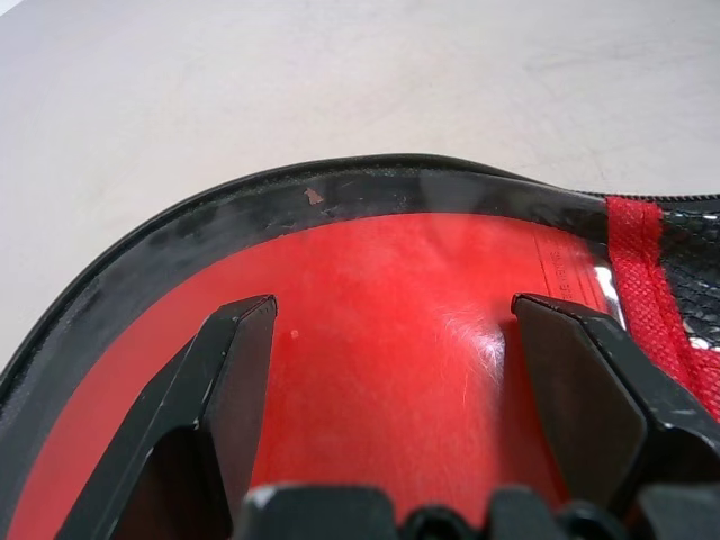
How far from the camera would you say pixel (314, 263) is? (Unit: inches) Format: JSON

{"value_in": 5.1}

How far from the camera would you say pixel (558, 429) is? (Unit: inches) Format: JSON

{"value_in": 3.2}

How far from the camera would you say pixel (690, 171) is? (Unit: inches) Format: JSON

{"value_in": 5.4}

How far from the camera would you say pixel (68, 299) is? (Unit: inches) Format: JSON

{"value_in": 5.1}

